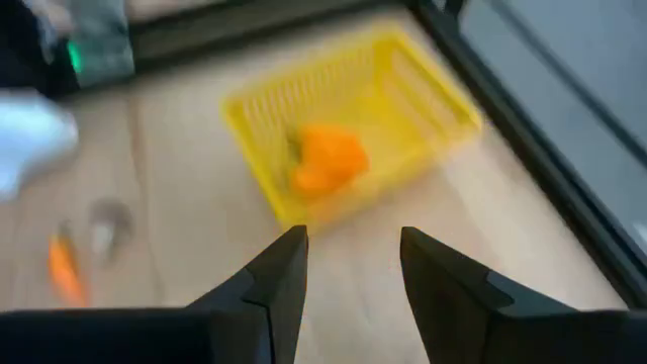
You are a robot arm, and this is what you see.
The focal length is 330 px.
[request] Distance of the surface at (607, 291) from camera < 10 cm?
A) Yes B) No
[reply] B)
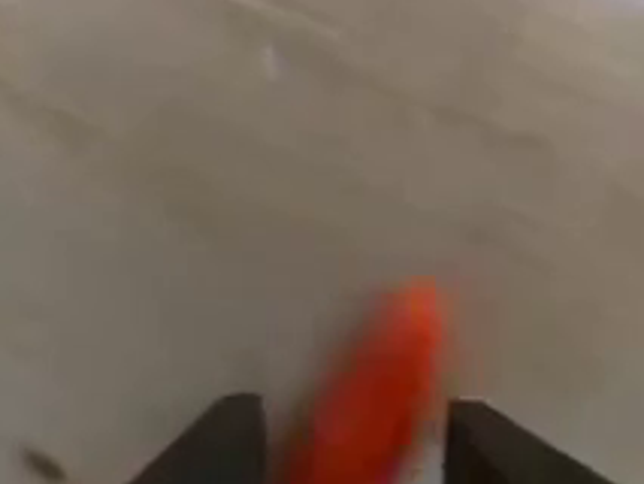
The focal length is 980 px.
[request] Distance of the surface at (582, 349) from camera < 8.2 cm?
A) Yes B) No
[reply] B)
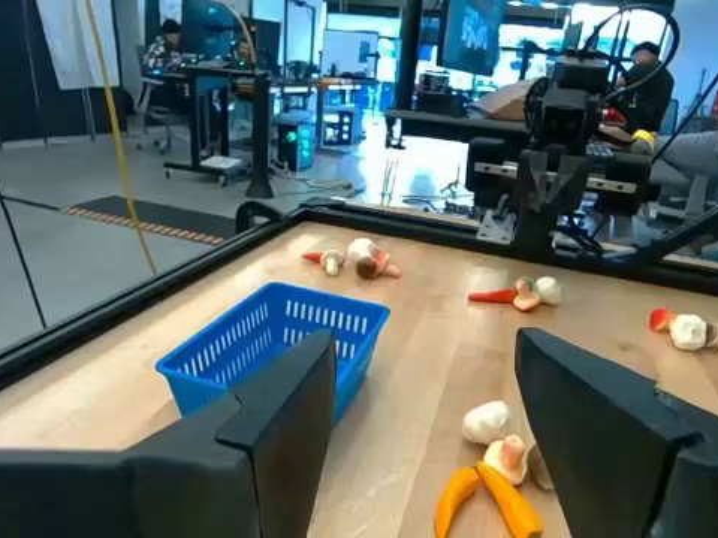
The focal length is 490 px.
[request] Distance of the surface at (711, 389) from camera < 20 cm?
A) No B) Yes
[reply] A)
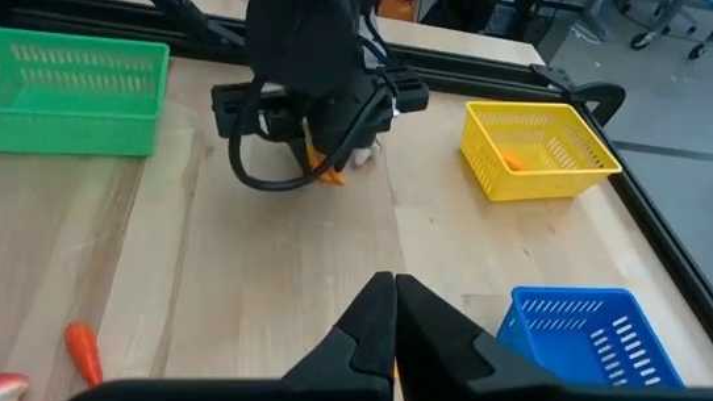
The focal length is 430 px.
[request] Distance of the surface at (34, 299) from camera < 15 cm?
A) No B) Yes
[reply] A)
